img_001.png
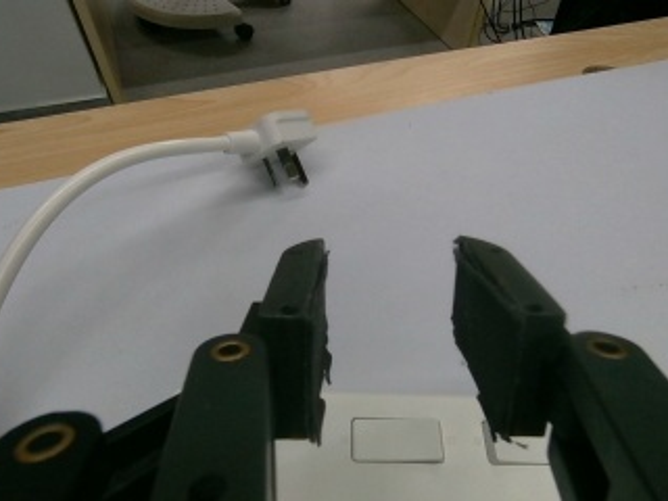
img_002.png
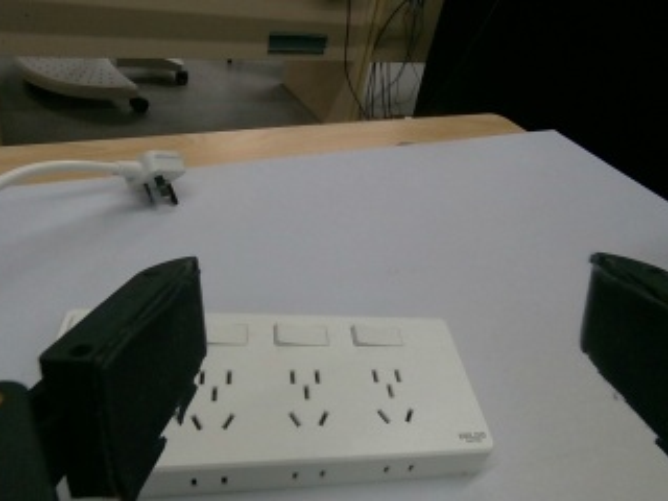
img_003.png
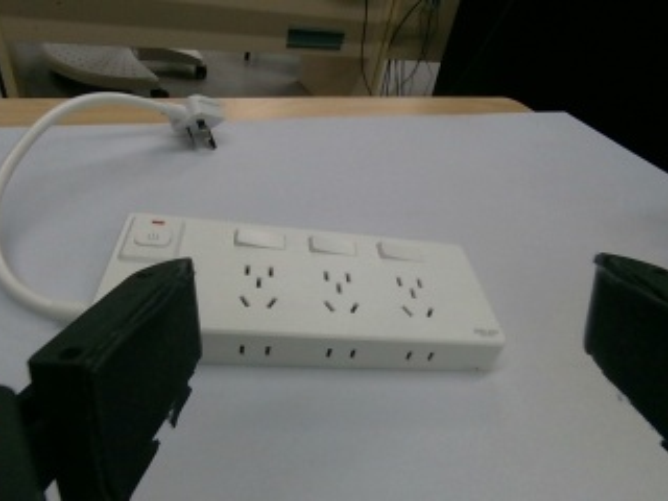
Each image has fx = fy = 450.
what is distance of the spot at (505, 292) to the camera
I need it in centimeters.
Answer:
Approximately 31.9 centimeters.
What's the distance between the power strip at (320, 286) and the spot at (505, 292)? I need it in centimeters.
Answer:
~14.7 centimeters
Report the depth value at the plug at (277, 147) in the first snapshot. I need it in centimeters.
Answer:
Its depth is about 23.4 centimeters.
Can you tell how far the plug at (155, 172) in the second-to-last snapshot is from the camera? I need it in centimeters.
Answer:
Close to 33.1 centimeters.
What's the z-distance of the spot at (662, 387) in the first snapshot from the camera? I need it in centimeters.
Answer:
I'd say 6.0 centimeters.
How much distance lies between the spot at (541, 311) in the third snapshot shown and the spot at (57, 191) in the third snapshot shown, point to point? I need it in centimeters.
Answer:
Looks like 34.0 centimeters.
